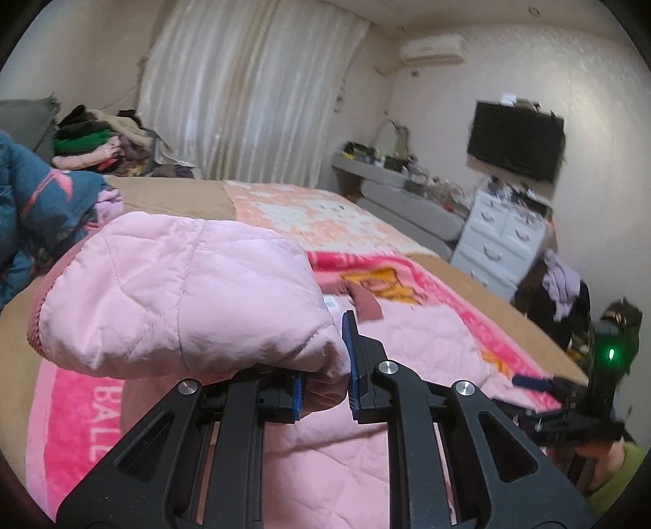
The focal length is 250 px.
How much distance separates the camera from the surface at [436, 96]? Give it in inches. 74.4
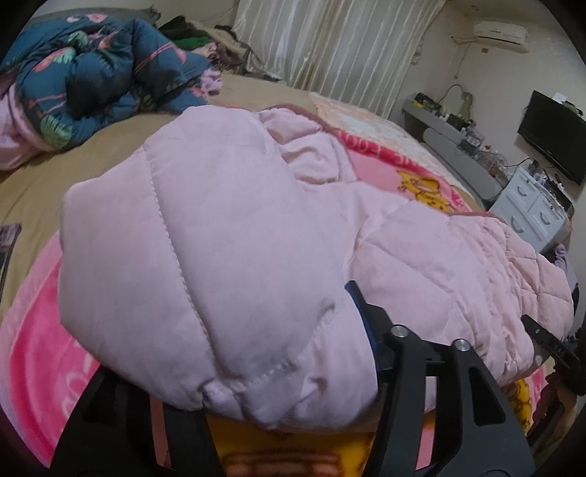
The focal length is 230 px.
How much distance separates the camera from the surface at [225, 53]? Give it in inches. 59.1
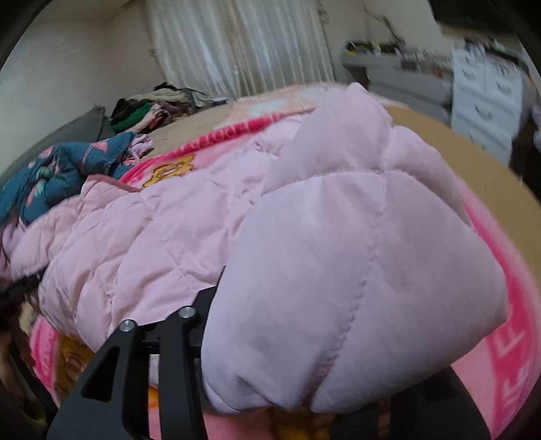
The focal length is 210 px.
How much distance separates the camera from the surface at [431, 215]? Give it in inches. 1.7
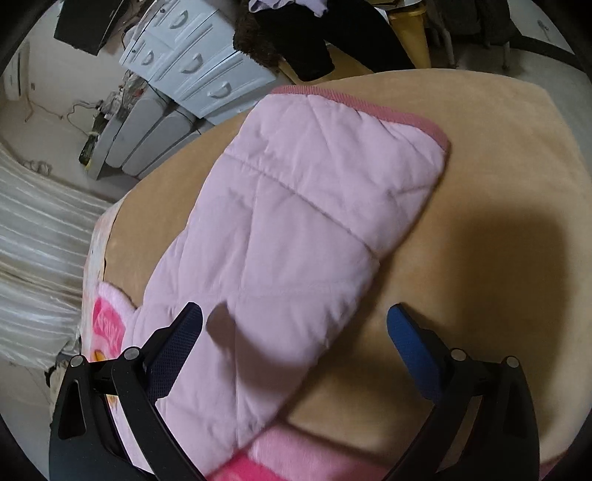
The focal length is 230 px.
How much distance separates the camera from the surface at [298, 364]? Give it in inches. 3.7
